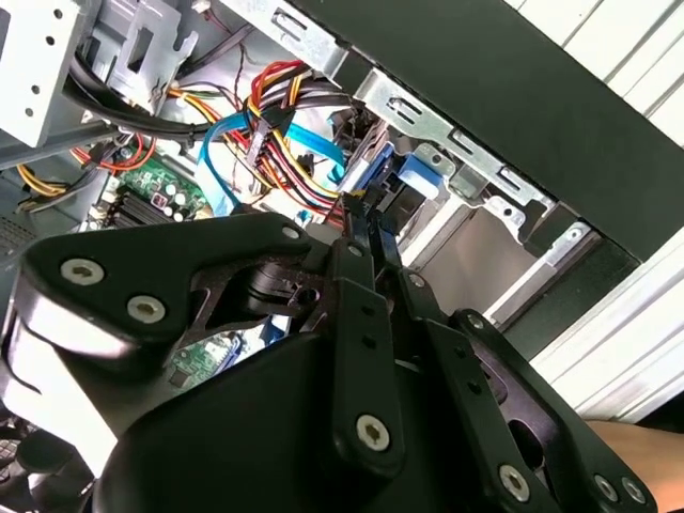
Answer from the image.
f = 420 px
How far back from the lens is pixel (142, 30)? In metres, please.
0.246 m.

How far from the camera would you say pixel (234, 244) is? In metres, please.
I'd estimate 0.095 m.

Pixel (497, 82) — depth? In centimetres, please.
The camera is 13.7 cm from pixel (497, 82).

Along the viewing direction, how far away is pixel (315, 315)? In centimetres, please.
The depth is 10.6 cm.

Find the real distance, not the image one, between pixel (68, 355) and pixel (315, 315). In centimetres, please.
My estimate is 5.4 cm.

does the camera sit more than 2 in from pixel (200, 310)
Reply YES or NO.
YES

